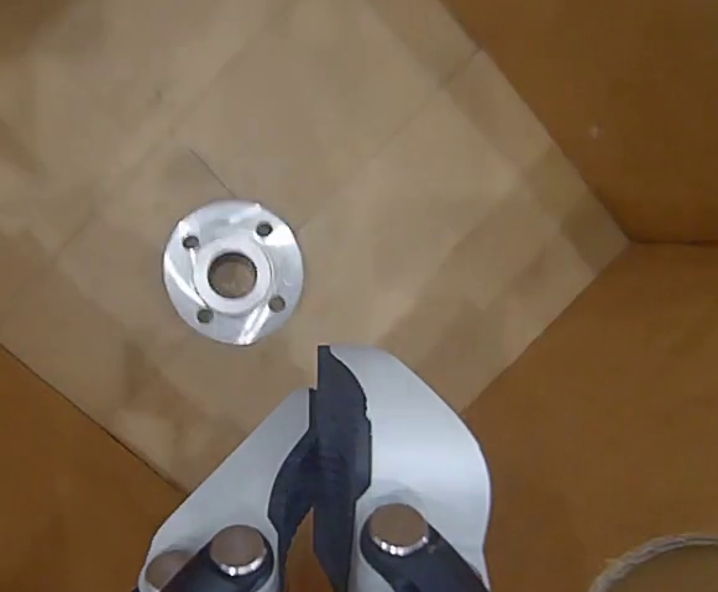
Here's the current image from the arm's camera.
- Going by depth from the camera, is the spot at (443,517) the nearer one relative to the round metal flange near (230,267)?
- yes
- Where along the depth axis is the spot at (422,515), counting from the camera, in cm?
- 8.5 centimetres
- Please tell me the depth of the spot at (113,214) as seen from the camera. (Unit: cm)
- 23.6 centimetres
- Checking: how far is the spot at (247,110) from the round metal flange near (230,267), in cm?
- 6.1 centimetres
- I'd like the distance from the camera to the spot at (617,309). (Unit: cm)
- 24.6 centimetres
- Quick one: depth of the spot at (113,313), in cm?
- 24.0 centimetres
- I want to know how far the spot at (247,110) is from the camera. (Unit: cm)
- 24.2 centimetres
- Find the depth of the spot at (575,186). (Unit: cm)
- 26.9 centimetres
